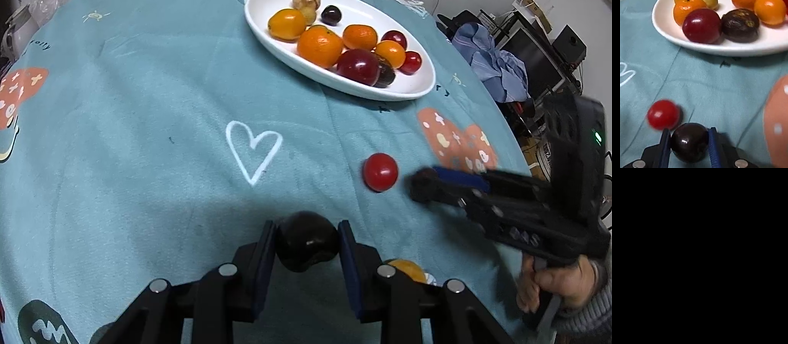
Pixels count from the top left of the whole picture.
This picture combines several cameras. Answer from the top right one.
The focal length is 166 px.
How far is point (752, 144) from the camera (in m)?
0.118
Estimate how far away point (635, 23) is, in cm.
27.8
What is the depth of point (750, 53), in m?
0.138
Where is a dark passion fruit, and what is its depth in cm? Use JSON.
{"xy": [740, 25], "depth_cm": 15.3}
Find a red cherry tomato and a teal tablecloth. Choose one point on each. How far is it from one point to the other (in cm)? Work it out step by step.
Red cherry tomato: pixel (663, 115), depth: about 14.1 cm
Teal tablecloth: pixel (719, 82), depth: about 15.8 cm
Offset across the image: about 5.9 cm
Depth offset = 15.8 - 14.1 = 1.7 cm
Straight-line distance = sqrt(offset across the image^2 + depth offset^2) = sqrt(5.9^2 + 1.7^2) = 6.1 cm
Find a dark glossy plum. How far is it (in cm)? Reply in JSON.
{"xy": [690, 142], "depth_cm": 11.3}
